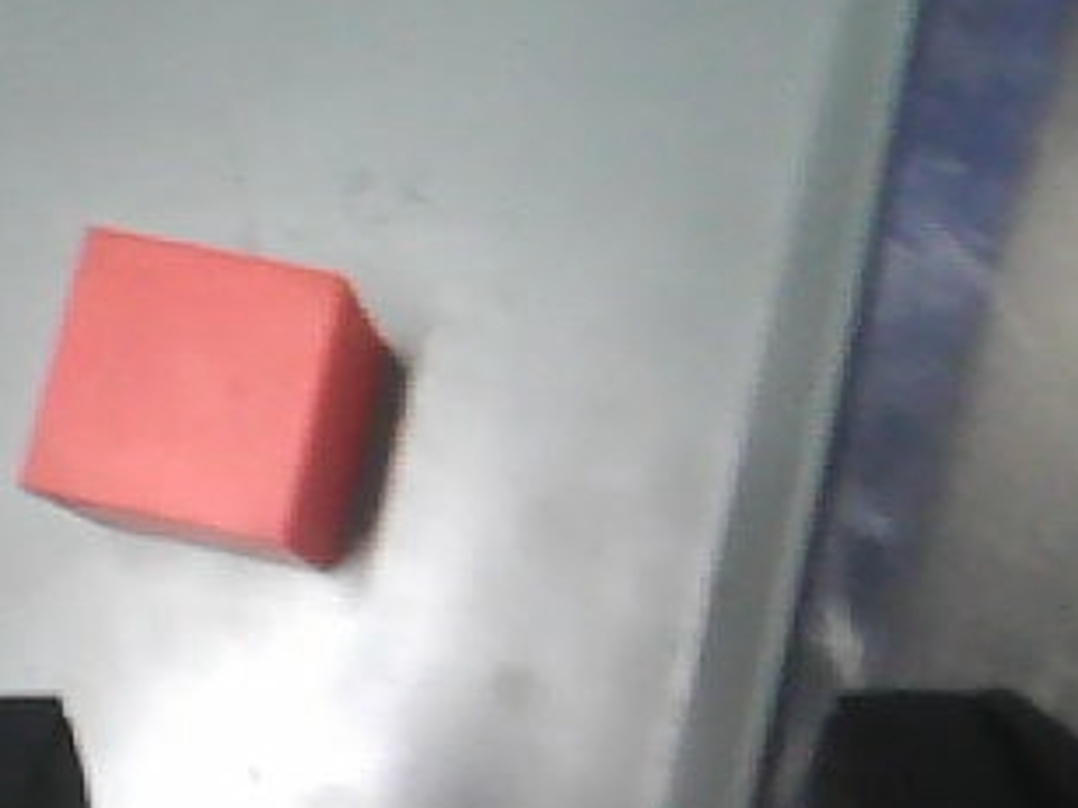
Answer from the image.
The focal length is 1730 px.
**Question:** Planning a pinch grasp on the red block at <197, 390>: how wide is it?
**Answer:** approx. 1.4 inches

